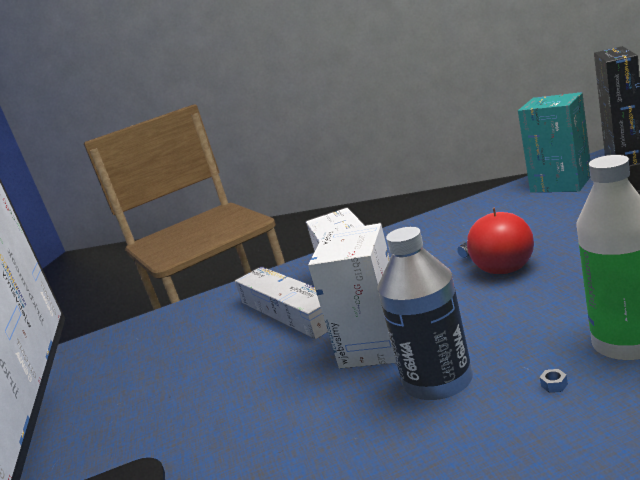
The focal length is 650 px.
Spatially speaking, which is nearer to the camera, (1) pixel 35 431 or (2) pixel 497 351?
(2) pixel 497 351

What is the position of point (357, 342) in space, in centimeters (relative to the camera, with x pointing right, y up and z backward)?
(3.8, -10.4, -66.0)

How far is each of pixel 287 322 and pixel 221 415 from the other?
16.7 cm

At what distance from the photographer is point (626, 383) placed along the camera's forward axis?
1.784 ft

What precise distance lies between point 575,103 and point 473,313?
388 mm

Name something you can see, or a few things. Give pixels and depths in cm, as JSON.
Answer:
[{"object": "bottle", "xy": [612, 258], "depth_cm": 53.6}]

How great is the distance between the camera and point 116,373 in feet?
2.623

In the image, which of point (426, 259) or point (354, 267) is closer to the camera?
point (426, 259)

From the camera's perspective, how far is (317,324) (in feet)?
2.442

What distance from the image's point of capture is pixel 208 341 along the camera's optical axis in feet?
2.667

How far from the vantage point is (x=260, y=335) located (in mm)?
791

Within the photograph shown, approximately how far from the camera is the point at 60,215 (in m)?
4.056

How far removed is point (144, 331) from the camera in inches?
35.05

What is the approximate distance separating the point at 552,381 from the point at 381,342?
0.557 ft

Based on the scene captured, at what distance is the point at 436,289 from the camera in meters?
0.553

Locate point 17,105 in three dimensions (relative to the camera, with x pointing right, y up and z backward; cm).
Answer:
(-177.0, 78.7, -379.5)

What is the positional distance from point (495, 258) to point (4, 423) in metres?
0.517

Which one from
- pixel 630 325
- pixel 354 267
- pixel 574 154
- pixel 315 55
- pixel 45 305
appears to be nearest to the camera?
pixel 630 325
